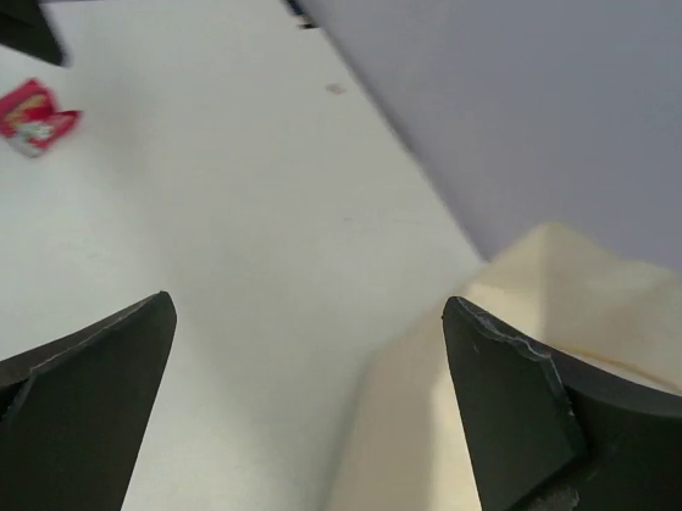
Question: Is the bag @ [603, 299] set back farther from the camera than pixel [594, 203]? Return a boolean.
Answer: false

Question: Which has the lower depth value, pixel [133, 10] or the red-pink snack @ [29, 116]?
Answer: red-pink snack @ [29, 116]

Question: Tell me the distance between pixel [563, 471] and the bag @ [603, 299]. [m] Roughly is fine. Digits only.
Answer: 0.36

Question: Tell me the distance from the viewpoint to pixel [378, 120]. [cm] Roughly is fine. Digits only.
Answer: 81

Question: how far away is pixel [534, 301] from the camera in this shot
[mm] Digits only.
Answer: 326

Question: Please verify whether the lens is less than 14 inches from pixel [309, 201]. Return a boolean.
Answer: false

